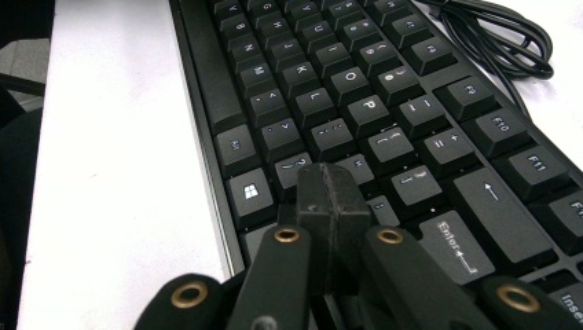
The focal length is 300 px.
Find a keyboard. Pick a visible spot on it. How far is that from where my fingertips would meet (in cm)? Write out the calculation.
Where the fingertips would meet: at (314, 182), depth: about 11.2 cm
Keyboard: at (333, 81), depth: about 13.7 cm
Ahead = object depth - fingertip depth = 13.7 - 11.2 = 2.5 cm
Right of the fingertips: about 1.0 cm
Down from the fingertips: about -4.5 cm
Distance = sqrt(ahead^2 + right^2 + down^2) = sqrt(2.5^2 + 1.0^2 + (-4.5)^2) = 5.2 cm
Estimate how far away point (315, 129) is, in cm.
12.6
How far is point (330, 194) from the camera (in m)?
0.079
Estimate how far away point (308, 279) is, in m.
0.055
